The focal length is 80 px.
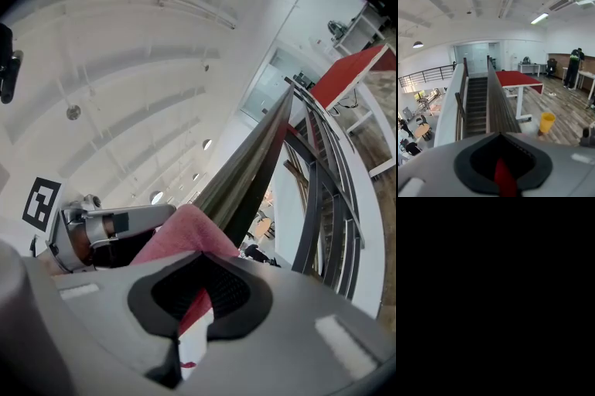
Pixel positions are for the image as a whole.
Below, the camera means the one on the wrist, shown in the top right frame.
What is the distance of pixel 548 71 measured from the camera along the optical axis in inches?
134.41

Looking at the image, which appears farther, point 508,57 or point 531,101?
point 508,57

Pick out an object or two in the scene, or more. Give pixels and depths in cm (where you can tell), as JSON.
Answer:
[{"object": "staircase", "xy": [475, 106], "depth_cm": 335.6}, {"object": "cloth", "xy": [506, 187]}, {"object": "red tabletop", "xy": [518, 78], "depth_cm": 116.1}]

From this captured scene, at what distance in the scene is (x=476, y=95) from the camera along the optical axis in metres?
3.596

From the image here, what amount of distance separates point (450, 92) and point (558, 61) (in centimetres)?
482.9

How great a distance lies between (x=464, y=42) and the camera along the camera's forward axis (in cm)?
349.5

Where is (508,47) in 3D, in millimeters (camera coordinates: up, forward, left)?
(2654, 3748, -630)

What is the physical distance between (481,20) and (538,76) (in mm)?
4090

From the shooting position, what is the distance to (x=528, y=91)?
232.2 cm

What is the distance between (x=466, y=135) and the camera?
267.6cm

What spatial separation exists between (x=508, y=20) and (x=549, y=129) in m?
4.934

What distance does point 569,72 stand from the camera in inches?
85.83

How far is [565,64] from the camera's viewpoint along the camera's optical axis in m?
2.779

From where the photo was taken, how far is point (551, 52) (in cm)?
338.5

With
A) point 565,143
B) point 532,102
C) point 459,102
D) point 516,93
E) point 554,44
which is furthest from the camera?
point 554,44

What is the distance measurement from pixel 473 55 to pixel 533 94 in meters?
4.367

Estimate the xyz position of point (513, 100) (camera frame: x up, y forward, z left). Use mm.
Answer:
(-62, 1984, -434)
